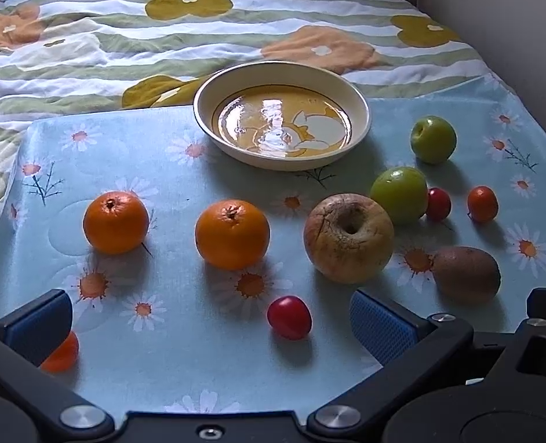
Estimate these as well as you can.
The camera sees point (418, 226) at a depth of 0.40 m.
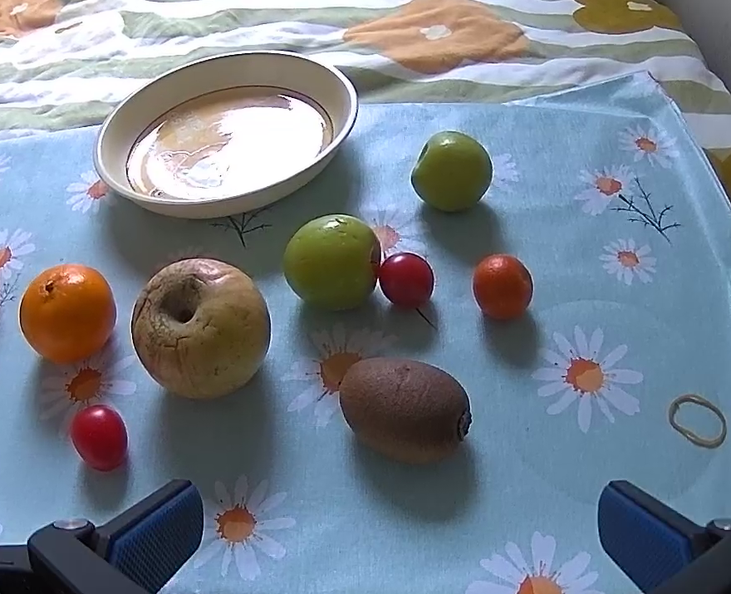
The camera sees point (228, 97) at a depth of 0.50 m.
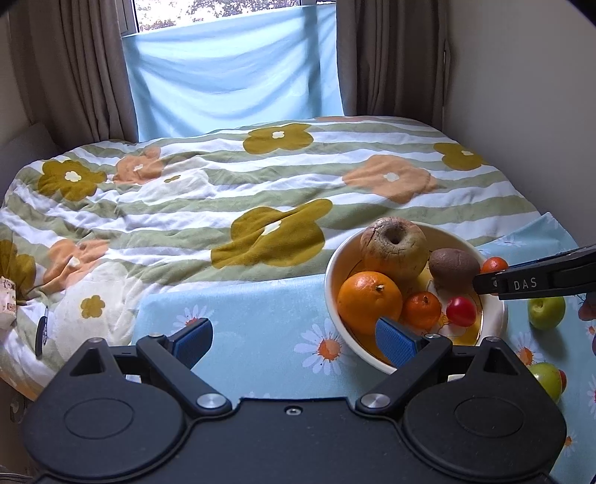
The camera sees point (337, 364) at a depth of 0.24 m.
